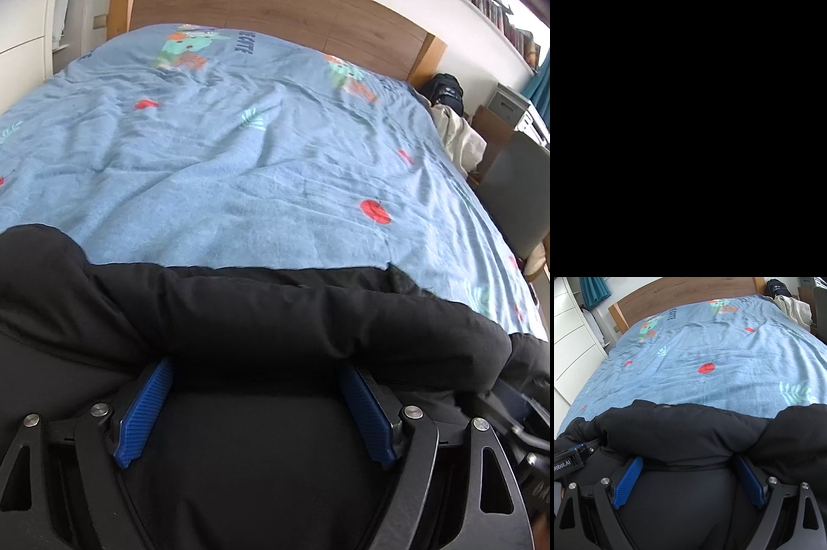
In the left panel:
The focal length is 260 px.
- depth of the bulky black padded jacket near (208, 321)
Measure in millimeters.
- About 101mm from the camera.
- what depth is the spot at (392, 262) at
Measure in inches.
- Its depth is about 10.6in.
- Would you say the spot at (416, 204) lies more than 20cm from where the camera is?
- Yes.
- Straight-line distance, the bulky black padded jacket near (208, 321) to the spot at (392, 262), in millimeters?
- Roughly 232mm.
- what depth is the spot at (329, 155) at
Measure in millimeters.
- Approximately 370mm.
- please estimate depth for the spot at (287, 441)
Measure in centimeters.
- The spot at (287, 441) sits about 8.7cm away.
